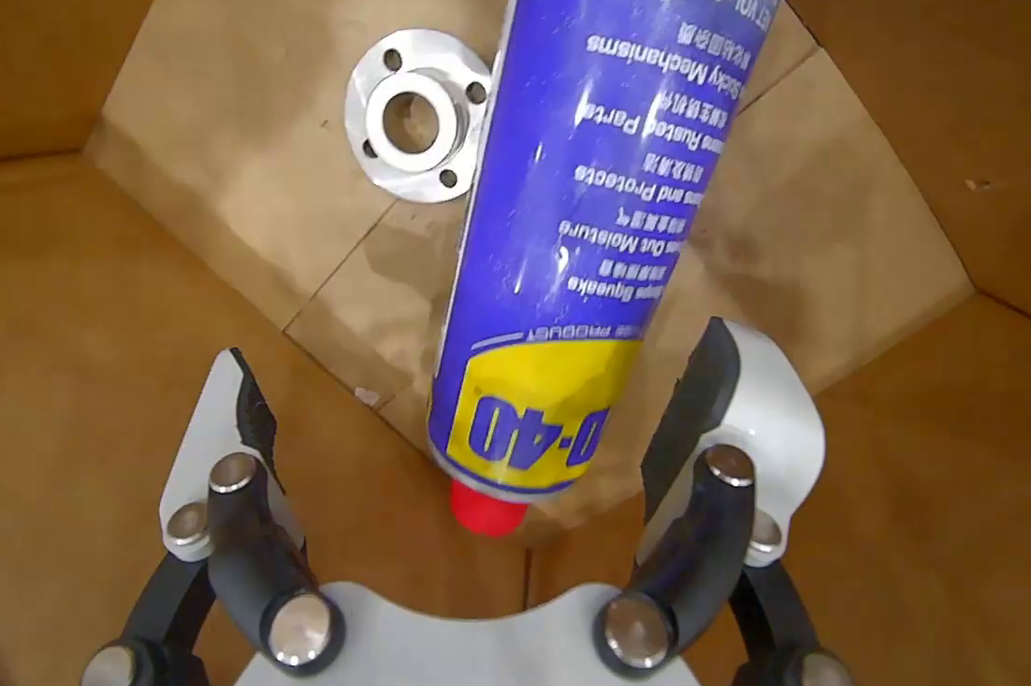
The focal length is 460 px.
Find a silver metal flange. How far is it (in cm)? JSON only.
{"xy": [419, 92], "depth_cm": 15.0}
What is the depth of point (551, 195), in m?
0.11
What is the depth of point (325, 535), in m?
0.17
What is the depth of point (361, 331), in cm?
20.3
